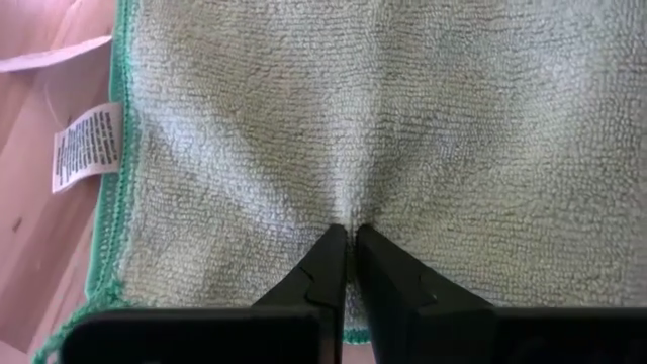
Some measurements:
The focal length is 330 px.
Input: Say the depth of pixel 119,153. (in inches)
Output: roughly 4.4 in
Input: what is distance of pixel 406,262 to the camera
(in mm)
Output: roughly 77 mm
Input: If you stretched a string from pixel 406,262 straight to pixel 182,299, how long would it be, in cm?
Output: roughly 7.3 cm
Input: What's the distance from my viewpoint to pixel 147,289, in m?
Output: roughly 0.108 m
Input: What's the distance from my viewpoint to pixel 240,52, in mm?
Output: roughly 112 mm
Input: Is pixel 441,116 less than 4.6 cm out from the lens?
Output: no
